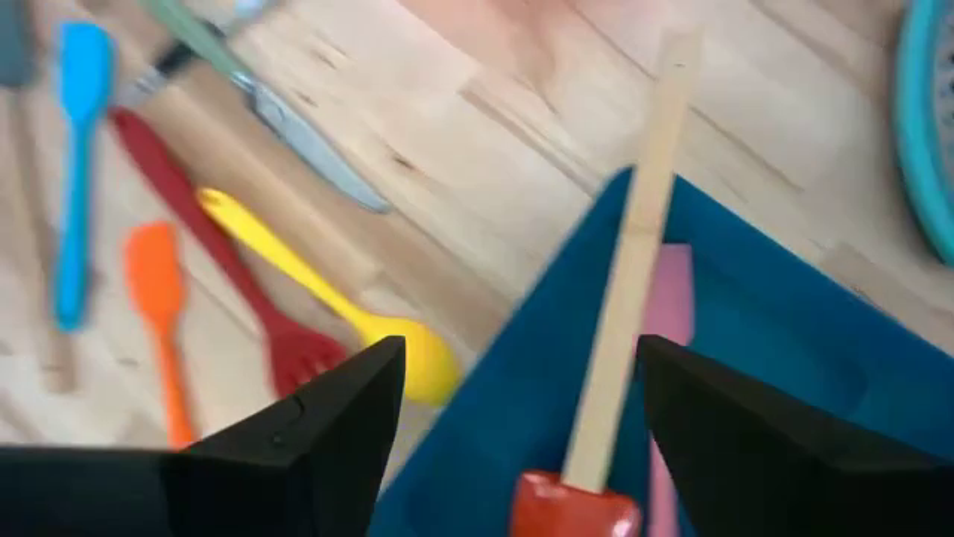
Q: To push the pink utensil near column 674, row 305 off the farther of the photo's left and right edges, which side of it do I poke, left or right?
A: Right.
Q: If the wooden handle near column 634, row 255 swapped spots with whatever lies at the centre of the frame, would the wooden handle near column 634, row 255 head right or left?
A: Left.
